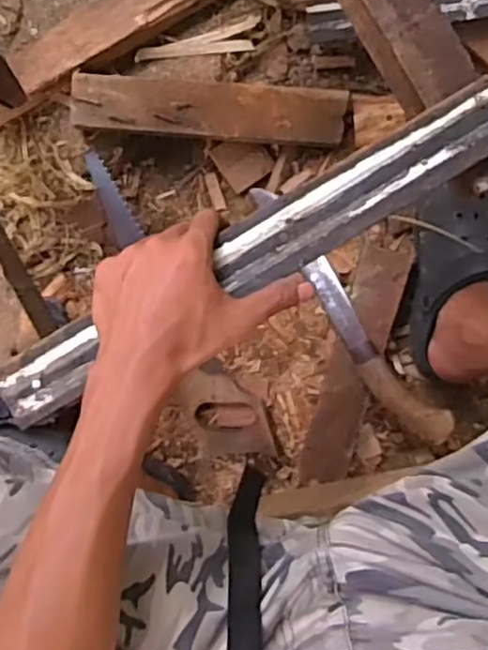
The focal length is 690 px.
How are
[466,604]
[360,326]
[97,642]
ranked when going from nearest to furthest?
[97,642] < [466,604] < [360,326]

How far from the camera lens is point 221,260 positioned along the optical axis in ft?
1.59

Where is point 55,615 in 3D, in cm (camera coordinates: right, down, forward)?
(-10.5, 16.1, 39.4)

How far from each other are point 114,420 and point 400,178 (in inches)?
9.93

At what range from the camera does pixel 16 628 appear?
0.39m

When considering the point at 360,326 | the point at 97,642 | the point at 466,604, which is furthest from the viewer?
the point at 360,326

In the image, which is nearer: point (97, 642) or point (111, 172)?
point (97, 642)

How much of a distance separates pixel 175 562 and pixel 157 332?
18.3 centimetres

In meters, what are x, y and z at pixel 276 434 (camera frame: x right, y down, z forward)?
(0.040, 0.135, 0.874)

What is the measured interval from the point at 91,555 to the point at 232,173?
1.836 ft

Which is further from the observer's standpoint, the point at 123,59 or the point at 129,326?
the point at 123,59

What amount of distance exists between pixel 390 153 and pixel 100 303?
226mm

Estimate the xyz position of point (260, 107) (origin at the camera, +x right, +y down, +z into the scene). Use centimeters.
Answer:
(1.9, -25.6, 79.6)

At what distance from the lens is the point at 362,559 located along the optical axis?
1.615 feet

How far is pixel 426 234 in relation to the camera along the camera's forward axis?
2.536 ft

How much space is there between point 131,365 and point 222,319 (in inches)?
2.71

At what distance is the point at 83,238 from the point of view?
84.7cm

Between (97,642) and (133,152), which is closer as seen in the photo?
(97,642)

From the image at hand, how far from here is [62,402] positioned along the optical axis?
1.626 feet

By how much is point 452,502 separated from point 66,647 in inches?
10.78

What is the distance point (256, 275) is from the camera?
1.592 ft

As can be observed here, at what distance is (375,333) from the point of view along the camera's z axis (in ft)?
2.65

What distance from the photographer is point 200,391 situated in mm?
854
